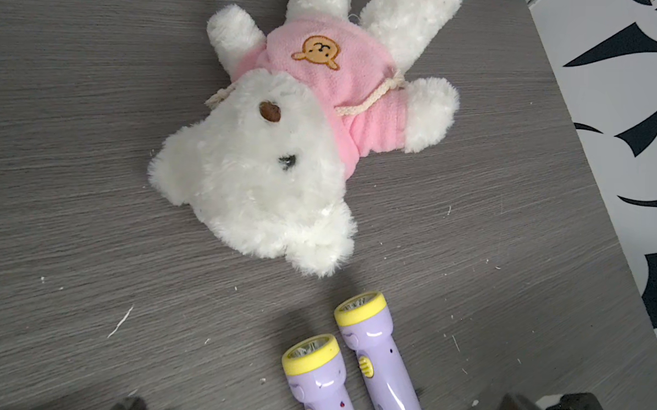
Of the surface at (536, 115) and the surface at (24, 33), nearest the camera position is the surface at (24, 33).
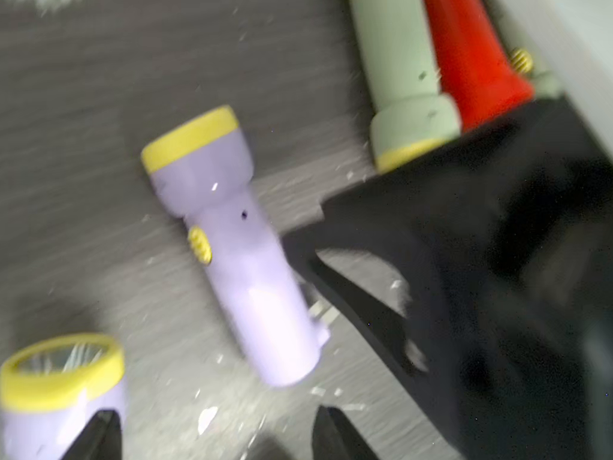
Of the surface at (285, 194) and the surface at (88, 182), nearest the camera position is the surface at (88, 182).
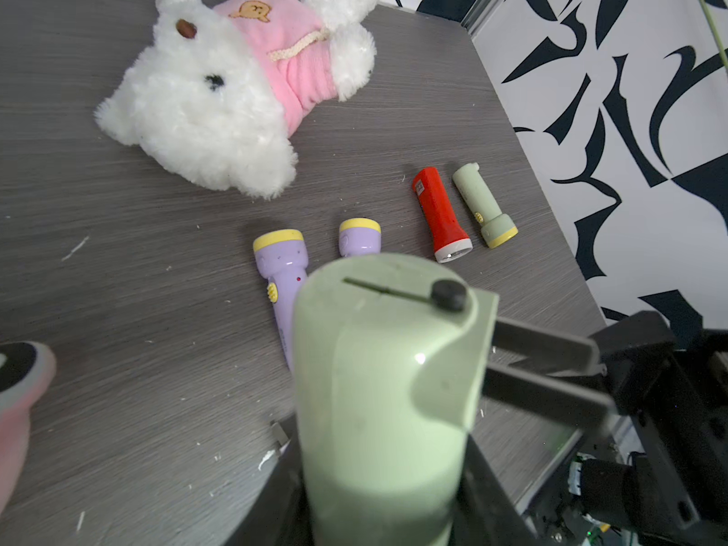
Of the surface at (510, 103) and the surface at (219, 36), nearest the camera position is the surface at (219, 36).
